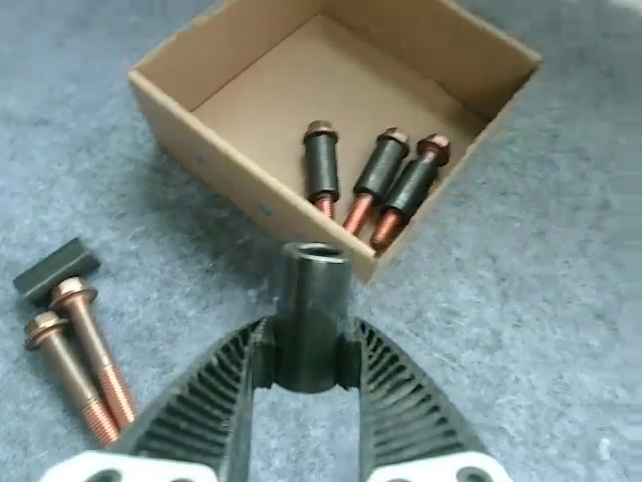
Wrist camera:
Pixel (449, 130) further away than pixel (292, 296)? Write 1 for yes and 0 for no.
1
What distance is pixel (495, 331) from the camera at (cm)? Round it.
23 centimetres
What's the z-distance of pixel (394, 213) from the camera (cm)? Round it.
24 centimetres
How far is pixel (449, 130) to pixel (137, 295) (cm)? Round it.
20 centimetres
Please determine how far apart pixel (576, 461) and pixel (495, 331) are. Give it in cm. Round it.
7 centimetres
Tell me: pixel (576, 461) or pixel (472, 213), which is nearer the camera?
pixel (576, 461)
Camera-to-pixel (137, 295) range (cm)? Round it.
22 centimetres
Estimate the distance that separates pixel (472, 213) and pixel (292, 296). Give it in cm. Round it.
18 centimetres
